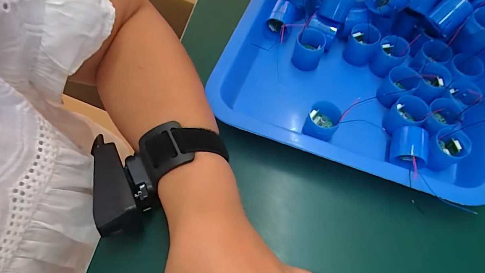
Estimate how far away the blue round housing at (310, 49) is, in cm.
31.6
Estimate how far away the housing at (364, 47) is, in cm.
31.4
